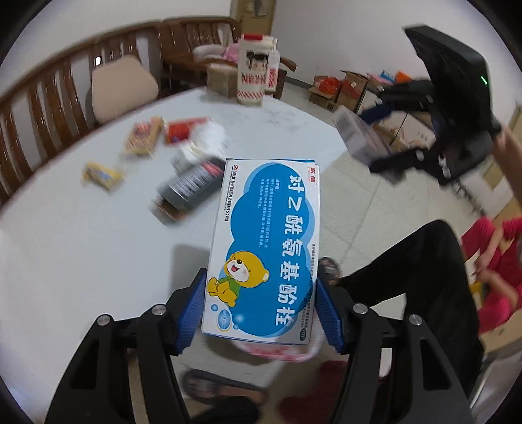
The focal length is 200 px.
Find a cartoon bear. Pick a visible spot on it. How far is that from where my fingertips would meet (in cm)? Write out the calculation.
Where the fingertips would meet: pixel (259, 271), depth: about 13.1 cm
Cartoon bear: pixel (248, 270), depth: about 10.3 cm
Forward = object depth - fingertip depth = 10.3 - 13.1 = -2.8 cm
Right of the fingertips: about -0.6 cm
Down from the fingertips: about -0.8 cm
Straight-line distance = sqrt(forward^2 + right^2 + down^2) = sqrt((-2.8)^2 + (-0.6)^2 + (-0.8)^2) = 3.0 cm
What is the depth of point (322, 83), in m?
1.749
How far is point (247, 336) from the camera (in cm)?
9.4
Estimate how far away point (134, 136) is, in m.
0.299
